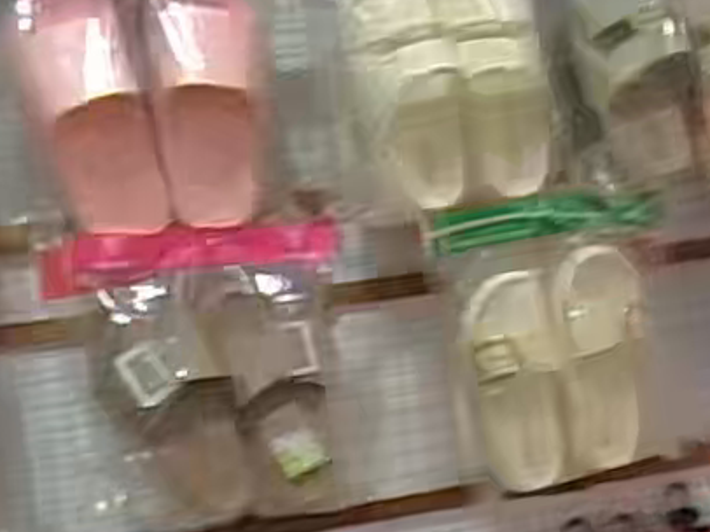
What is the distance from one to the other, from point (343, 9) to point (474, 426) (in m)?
0.46

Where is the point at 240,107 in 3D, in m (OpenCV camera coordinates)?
(-0.114, -0.160, 1.232)

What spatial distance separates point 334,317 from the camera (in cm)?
144.7

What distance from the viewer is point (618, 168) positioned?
1.28 meters

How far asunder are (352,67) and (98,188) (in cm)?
28.0

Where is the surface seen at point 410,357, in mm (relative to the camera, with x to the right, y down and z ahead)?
(68, 113, 1448)

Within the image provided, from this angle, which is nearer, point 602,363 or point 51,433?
point 602,363

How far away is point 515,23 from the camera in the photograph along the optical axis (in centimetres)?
121.8

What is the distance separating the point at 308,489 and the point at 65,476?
328mm

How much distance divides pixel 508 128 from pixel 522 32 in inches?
3.91

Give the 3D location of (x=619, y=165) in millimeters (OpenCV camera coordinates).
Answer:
(290, -111, 1278)

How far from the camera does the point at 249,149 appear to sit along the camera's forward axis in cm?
123.4

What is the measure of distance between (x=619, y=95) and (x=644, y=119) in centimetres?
4.1

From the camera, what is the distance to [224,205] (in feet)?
4.05

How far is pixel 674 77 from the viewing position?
1.25 metres

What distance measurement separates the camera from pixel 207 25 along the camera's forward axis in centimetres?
120.9

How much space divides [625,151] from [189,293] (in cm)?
49.0

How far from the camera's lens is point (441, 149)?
48.01 inches

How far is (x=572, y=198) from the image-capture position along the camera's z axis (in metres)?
1.24

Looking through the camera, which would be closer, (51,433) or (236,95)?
(236,95)
